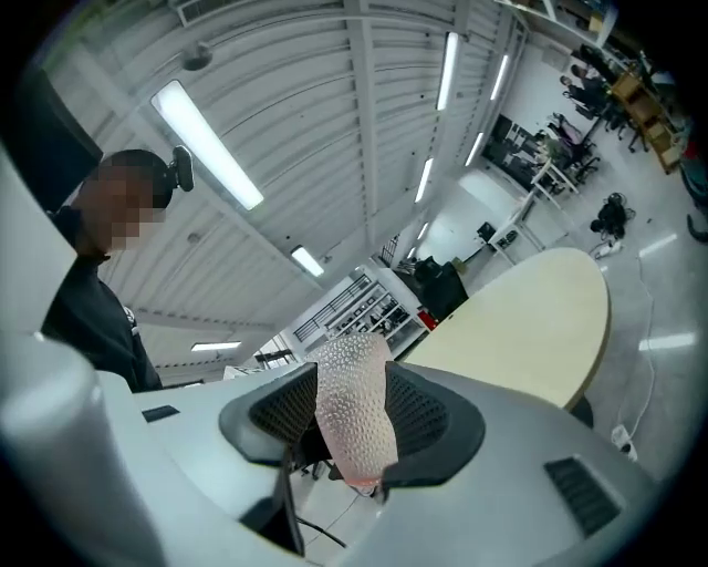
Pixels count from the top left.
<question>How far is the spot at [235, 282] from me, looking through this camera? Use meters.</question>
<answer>2.472 m</answer>
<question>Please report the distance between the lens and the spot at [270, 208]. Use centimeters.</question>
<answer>200.3 cm</answer>
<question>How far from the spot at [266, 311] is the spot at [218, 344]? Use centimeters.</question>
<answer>137.0 cm</answer>
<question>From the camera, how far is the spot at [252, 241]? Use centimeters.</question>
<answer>218.0 cm</answer>
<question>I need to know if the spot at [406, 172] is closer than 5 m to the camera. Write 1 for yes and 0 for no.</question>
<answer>1</answer>
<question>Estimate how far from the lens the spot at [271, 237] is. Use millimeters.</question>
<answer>2393 mm</answer>
